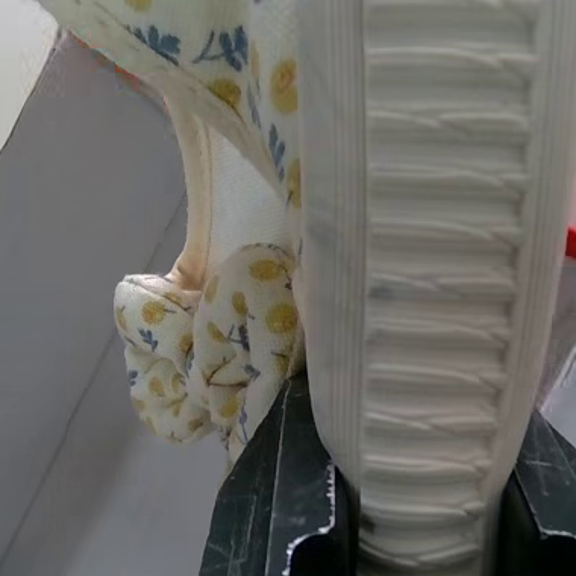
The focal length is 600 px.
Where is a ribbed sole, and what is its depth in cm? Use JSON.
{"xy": [443, 105], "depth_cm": 5.4}
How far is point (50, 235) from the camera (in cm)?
17.3
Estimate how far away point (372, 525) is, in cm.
6.2
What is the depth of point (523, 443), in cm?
6.8
